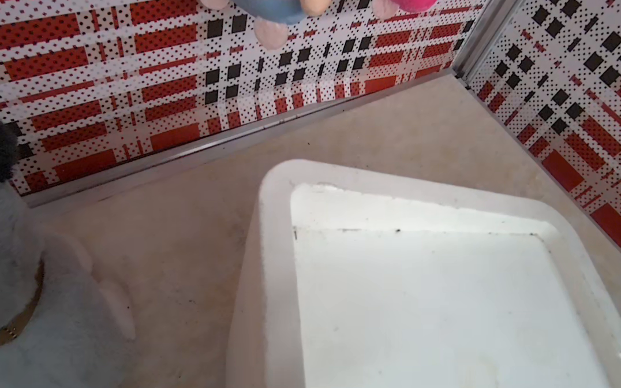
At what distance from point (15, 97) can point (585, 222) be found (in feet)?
2.511

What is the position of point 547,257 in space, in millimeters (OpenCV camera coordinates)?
(141, 36, 235)

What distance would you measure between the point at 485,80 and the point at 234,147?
534 mm

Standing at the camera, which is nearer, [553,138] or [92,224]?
[92,224]

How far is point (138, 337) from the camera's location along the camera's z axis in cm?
37.9

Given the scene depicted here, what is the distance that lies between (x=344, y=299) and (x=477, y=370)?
71mm

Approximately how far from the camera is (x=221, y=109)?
0.560 metres

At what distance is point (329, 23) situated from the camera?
0.550m

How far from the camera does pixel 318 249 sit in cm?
19.9

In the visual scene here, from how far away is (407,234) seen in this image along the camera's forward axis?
22.1 cm

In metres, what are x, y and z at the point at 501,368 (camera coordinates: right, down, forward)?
(0.094, 0.080, 0.191)

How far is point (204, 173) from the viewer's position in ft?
1.645

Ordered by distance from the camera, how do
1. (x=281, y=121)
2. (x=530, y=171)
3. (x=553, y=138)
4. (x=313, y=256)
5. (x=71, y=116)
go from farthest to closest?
(x=553, y=138) → (x=530, y=171) → (x=281, y=121) → (x=71, y=116) → (x=313, y=256)

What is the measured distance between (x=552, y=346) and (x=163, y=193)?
1.358ft

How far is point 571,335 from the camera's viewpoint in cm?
21.1

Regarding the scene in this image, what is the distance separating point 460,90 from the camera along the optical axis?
0.726 metres

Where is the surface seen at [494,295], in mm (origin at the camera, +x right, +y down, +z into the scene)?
(100, 52, 213)

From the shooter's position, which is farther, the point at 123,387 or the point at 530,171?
the point at 530,171

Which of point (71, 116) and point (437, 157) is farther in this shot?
point (437, 157)

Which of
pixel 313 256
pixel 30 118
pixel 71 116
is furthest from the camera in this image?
pixel 71 116

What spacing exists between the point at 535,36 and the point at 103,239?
28.73 inches

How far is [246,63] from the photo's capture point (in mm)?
521

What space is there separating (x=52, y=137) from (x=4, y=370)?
26.2 cm
